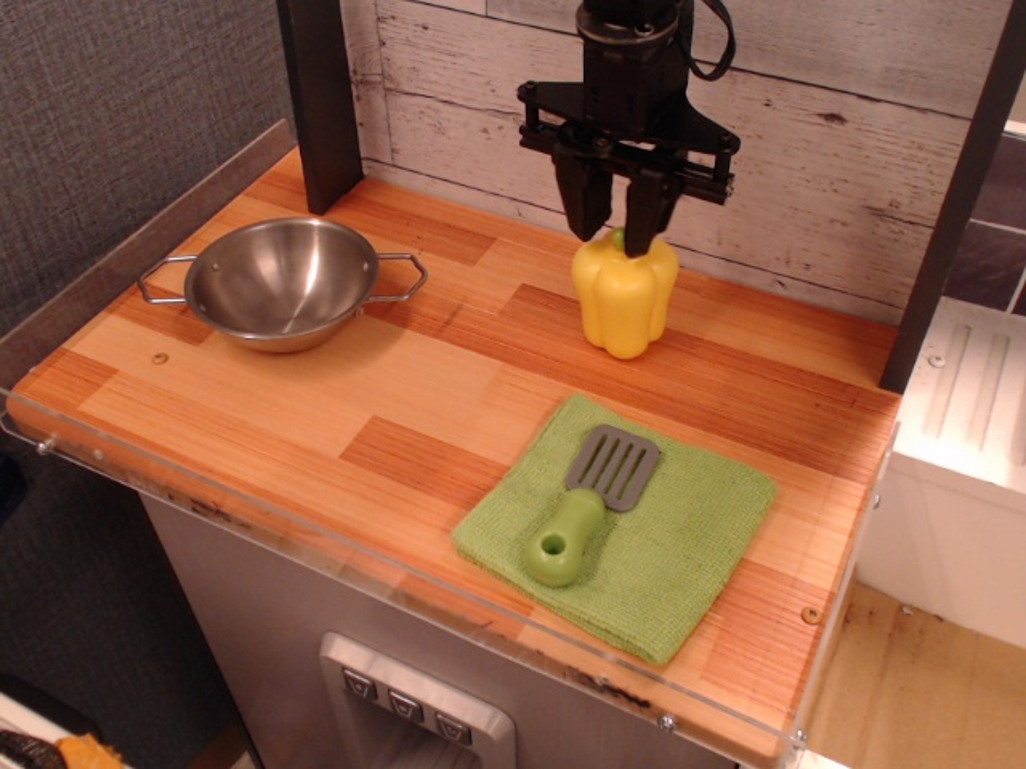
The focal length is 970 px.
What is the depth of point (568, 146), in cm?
43.0
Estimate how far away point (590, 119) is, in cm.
41.4
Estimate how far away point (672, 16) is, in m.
0.381
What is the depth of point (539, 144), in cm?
44.9
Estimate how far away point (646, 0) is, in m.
0.362
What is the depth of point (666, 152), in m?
0.416
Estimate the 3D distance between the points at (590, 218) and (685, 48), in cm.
8.9
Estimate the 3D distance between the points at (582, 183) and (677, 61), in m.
0.066
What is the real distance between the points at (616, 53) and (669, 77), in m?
0.042
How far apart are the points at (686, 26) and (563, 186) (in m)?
0.087
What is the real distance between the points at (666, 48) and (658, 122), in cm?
3.1
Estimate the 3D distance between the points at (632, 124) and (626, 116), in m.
0.004
